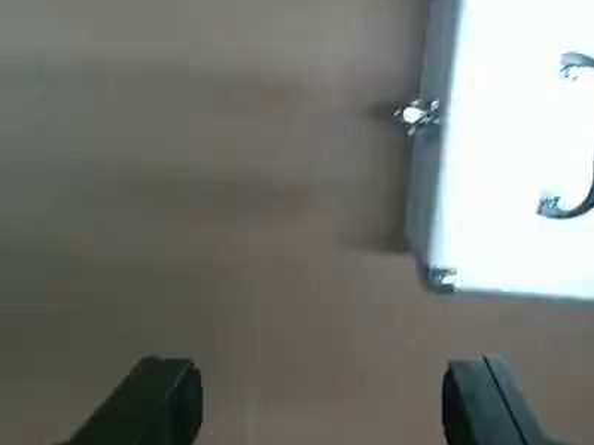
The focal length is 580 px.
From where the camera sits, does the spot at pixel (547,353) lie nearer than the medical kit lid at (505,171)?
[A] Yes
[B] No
B

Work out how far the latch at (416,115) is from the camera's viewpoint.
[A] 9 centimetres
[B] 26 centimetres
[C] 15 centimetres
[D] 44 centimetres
D

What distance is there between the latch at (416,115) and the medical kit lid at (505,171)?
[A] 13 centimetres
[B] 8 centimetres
B

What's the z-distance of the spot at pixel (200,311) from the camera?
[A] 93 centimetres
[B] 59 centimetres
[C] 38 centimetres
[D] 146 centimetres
B

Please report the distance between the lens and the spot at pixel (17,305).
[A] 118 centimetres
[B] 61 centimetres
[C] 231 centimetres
B

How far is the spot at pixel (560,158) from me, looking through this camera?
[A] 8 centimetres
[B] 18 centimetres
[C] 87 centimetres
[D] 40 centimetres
D

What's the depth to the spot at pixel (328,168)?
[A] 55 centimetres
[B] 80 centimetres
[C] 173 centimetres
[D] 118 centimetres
A

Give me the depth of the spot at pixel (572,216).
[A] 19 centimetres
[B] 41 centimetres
B

